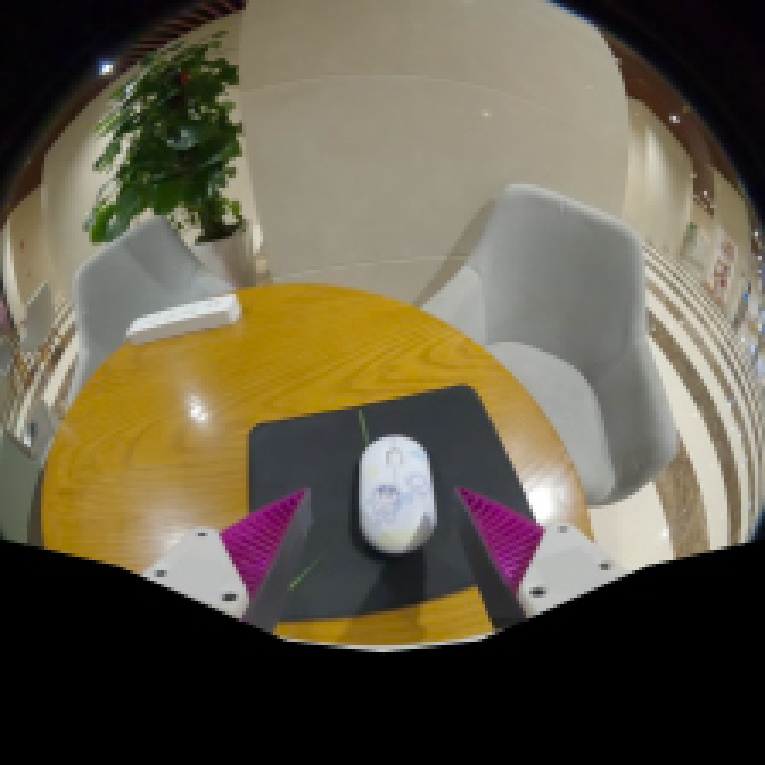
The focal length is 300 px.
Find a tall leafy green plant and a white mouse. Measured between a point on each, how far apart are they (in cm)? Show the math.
Tall leafy green plant: at (186, 165), depth: about 84.8 cm
White mouse: at (397, 503), depth: about 20.7 cm
Offset across the image: about 143.5 cm
Depth offset = 84.8 - 20.7 = 64.1 cm
Straight-line distance = sqrt(offset across the image^2 + depth offset^2) = sqrt(143.5^2 + 64.1^2) = 157.2 cm
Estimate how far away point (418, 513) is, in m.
0.20
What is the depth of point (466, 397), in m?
0.30
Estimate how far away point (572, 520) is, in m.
0.21
